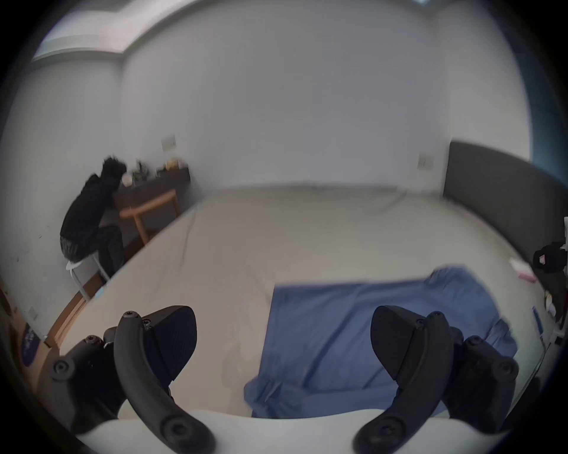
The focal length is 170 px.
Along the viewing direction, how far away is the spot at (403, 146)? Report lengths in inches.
38.6 in
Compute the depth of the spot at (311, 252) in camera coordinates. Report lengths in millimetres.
547 mm
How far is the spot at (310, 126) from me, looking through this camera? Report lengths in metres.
1.022 m
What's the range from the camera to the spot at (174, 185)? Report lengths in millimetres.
1129 mm
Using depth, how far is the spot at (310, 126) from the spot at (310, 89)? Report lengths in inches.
11.0 in
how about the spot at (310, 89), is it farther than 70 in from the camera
No
